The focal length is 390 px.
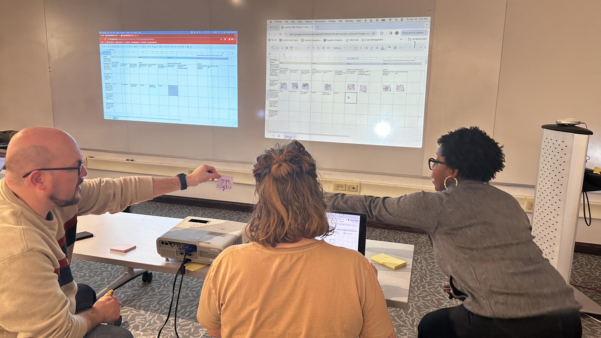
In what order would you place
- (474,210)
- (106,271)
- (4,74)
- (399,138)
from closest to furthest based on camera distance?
(474,210)
(106,271)
(399,138)
(4,74)

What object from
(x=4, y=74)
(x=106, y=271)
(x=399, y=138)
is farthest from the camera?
(x=4, y=74)

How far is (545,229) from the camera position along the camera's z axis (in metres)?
2.30

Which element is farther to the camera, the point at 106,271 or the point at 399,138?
the point at 399,138

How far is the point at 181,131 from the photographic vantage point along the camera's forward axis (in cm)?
407

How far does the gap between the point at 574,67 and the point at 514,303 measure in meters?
2.49

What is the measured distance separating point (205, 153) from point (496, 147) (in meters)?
3.06

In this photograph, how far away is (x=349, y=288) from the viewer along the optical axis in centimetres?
111

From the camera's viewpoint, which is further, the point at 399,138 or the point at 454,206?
the point at 399,138

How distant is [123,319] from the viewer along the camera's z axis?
230 cm

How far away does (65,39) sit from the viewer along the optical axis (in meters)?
4.20

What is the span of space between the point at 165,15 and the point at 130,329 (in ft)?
9.74

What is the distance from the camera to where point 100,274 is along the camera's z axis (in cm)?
282

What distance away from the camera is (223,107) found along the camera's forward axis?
389 cm

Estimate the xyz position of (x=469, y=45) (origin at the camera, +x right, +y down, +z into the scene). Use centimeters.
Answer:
(137, -101, 319)

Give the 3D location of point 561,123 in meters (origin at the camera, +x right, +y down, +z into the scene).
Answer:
(1.46, -0.26, 2.21)

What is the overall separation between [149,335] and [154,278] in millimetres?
692

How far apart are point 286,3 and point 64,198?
2.80 meters

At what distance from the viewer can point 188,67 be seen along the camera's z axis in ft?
12.9

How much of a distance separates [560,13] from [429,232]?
2482 mm

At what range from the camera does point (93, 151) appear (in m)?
4.43

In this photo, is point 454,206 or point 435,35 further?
point 435,35

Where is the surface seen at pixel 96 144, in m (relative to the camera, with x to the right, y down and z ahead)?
(-2.27, -0.27, 4.36)
